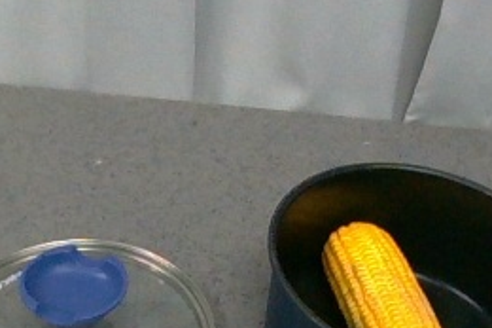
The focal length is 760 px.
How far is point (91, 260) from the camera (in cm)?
44.8
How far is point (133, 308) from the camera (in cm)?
48.9
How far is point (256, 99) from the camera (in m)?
0.718
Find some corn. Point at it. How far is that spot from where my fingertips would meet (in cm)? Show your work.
Where the fingertips would meet: pixel (284, 291), depth ~ 10.2 cm
Corn: pixel (386, 308), depth ~ 41.7 cm
Forward = object depth - fingertip depth = 41.7 - 10.2 = 31.5 cm
Right of the fingertips ~ 8.9 cm
Down from the fingertips ~ 6.6 cm
Total distance = sqrt(forward**2 + right**2 + down**2) = sqrt(31.5**2 + 8.9**2 + 6.6**2) = 33.4 cm
